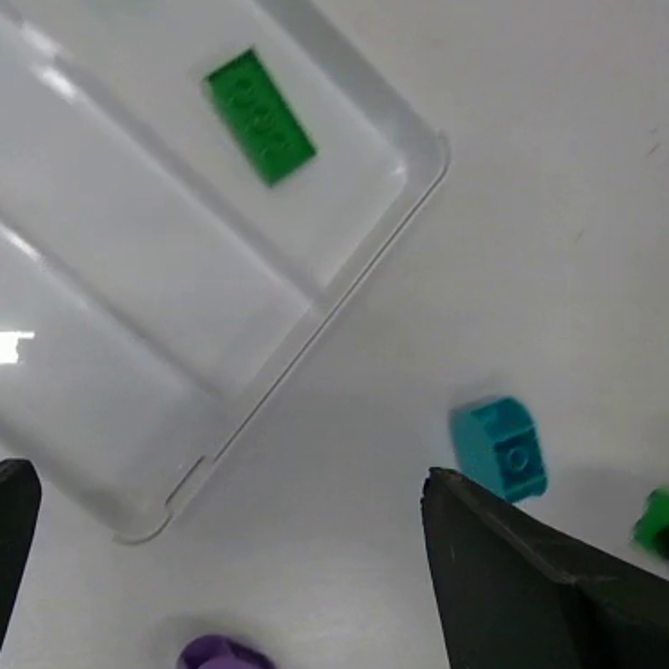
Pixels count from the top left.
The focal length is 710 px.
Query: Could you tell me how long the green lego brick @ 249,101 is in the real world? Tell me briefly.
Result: About 2.5 inches.
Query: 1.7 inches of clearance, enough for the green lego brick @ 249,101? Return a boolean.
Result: true
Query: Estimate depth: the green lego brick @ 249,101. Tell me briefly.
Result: Roughly 14.3 inches from the viewpoint.
